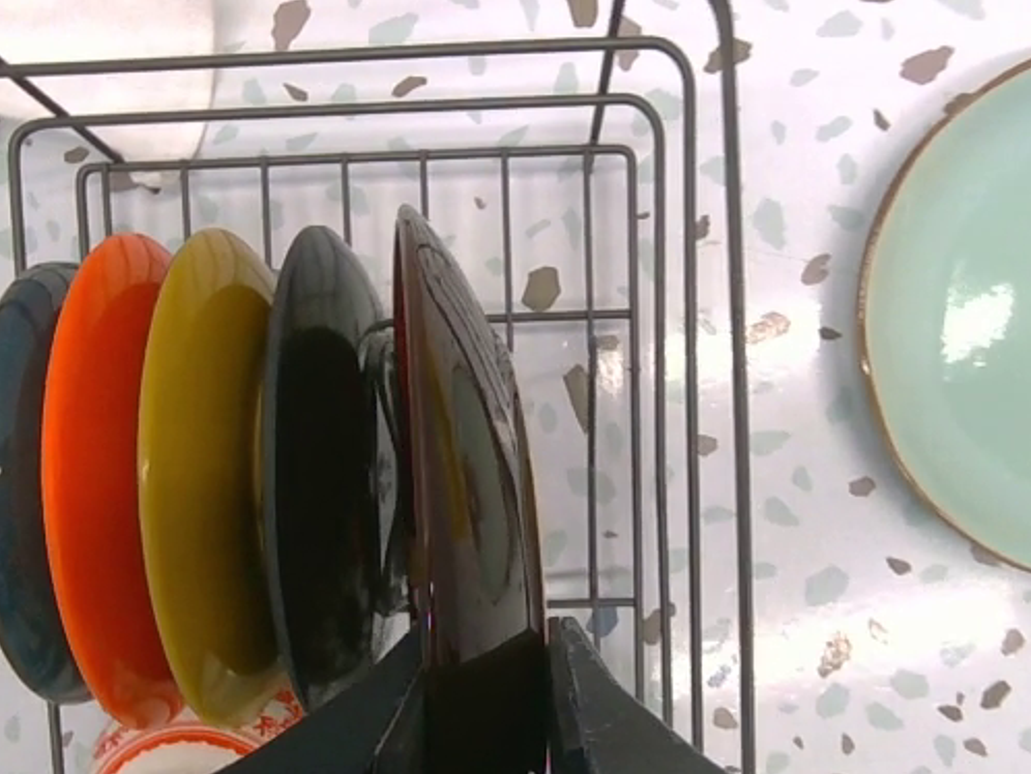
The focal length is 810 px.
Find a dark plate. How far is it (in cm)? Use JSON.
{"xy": [3, 443], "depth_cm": 19.7}
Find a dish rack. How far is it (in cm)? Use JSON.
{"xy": [651, 328], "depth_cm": 32.2}
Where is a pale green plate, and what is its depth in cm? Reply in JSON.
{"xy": [1023, 338], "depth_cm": 31.7}
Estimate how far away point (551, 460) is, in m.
0.327
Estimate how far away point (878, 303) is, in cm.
30.5
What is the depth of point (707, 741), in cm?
33.4
